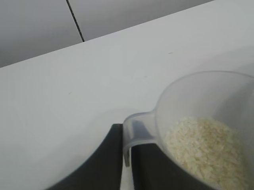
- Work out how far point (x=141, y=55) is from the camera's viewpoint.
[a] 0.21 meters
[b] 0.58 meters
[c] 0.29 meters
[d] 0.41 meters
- [c]
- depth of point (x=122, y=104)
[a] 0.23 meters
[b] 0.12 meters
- [a]
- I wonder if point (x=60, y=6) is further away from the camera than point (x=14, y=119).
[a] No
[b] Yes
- [b]
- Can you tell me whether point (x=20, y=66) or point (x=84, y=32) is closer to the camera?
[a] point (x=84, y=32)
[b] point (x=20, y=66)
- [b]
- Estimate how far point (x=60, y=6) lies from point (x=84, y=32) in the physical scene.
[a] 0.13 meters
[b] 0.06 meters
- [b]
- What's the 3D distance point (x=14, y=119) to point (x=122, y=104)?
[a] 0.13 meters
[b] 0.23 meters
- [a]
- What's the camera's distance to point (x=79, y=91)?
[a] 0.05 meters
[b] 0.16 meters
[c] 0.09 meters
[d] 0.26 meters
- [d]
